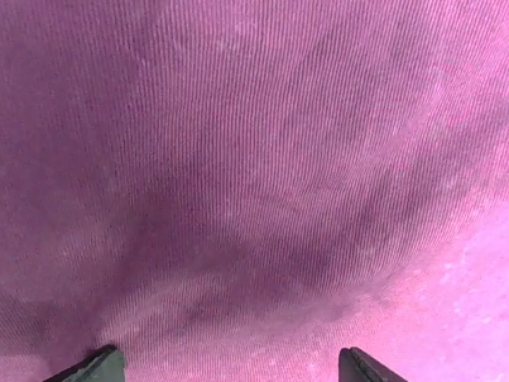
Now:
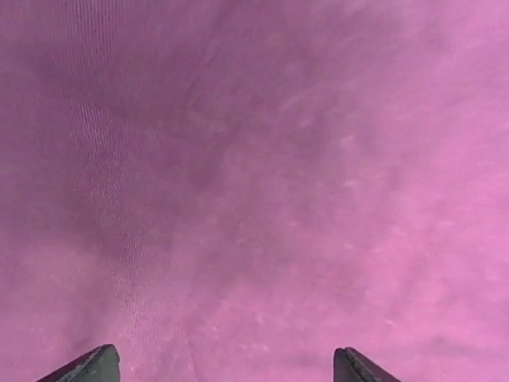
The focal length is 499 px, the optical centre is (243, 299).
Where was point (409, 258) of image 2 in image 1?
out of view
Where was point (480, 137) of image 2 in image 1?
[440, 345]
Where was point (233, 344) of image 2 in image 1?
out of view
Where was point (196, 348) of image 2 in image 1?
out of view
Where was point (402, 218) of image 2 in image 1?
out of view
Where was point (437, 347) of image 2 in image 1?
out of view
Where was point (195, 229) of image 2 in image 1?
out of view
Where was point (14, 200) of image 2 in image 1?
out of view
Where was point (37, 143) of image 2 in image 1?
out of view
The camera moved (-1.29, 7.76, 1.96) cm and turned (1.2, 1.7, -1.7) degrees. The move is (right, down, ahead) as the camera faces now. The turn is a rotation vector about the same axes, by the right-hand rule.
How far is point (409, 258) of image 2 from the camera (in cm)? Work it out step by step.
In image 1: out of view, so can't triangulate
Depth by eye ≈ 20.0 cm
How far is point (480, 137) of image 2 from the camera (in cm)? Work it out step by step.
In image 1: (440, 345)
Lens distortion: small
Without the rotation = (440, 345) rotated by (-1.2, -1.7, 1.7) degrees = (422, 361)
Shift in y = 361 − 137 = 224 px
Pixels from centre = 361 − 299 = 62 px
Depth = (focal length × move down − pixels from centre × move ahead) / shift = (499 × 7.76 − 62 × 1.96) / 224 = (3872.24 − 121.52) / 224 = 3750.72 / 224 = 16.7 cm
